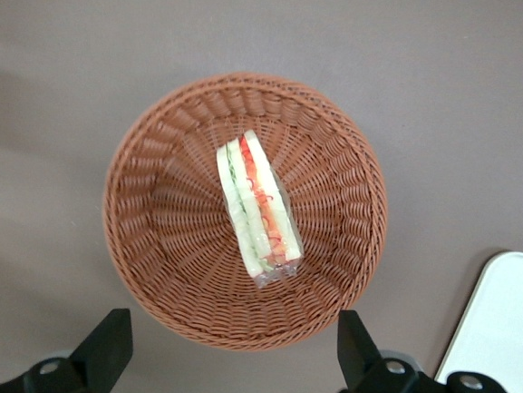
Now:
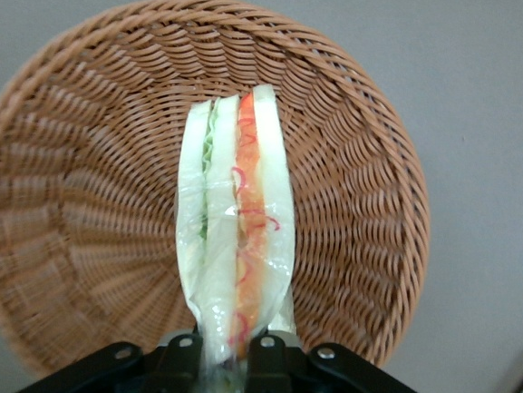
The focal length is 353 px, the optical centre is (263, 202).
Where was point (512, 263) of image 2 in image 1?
[452, 202]
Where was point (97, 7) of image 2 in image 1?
[155, 83]
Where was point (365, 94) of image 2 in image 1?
[332, 113]
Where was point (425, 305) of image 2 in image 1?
[399, 239]
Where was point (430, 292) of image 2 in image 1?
[401, 230]
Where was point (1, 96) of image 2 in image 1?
[118, 151]
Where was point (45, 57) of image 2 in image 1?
[141, 123]
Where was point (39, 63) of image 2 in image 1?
[138, 128]
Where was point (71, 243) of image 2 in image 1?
[160, 236]
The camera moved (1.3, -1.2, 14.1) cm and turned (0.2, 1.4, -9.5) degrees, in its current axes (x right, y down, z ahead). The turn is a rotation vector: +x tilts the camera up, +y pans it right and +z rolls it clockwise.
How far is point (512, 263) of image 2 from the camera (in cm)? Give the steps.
In image 1: (452, 202)
Lens distortion: small
Without the rotation = (452, 202) rotated by (-0.2, -1.4, 9.5) degrees = (438, 233)
Shift in x = 438 - 512 = -74 px
Pixels from centre = 438 - 263 = 175 px
Depth = (focal length * move right - pixels from centre * move ahead) / shift = (353 * 1.3 - 175 * 14.1) / (-74) = (458.9 - 2467.5) / (-74) = -2008.6 / (-74) = 27.1 cm
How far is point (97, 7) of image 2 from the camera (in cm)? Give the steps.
In image 1: (155, 83)
Lens distortion: small
Without the rotation = (155, 83) rotated by (-0.2, -1.4, 9.5) degrees = (167, 67)
Shift in x = 167 - 97 = 70 px
Pixels from centre = 167 - 263 = -96 px
Depth = (focal length * move right - pixels from centre * move ahead) / shift = (353 * 1.3 - (-96) * 14.1) / 70 = (458.9 - (-1353.6)) / 70 = 1812.5 / 70 = 25.9 cm
